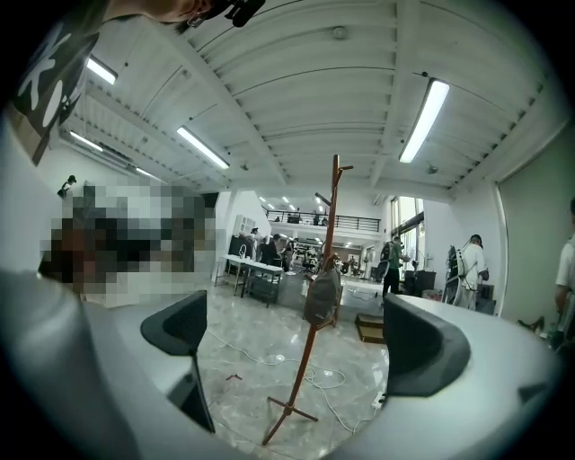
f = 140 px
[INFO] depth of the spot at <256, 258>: 396.5 cm.
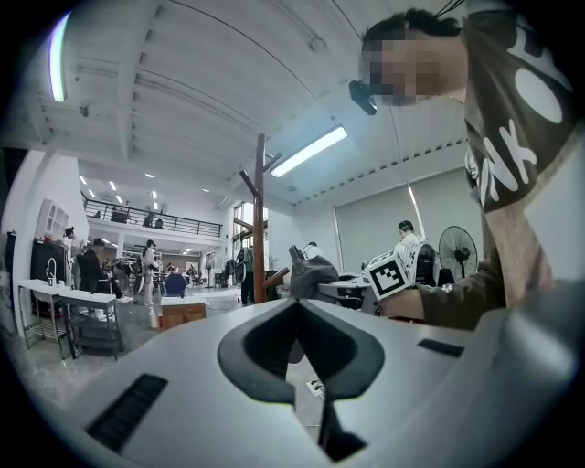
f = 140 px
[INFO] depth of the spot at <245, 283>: 258.8 cm.
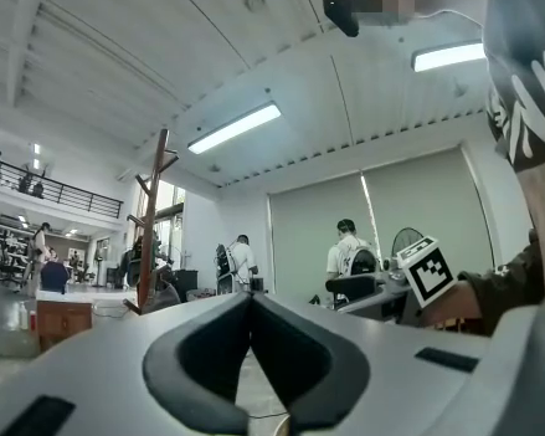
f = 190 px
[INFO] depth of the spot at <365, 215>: 286.3 cm.
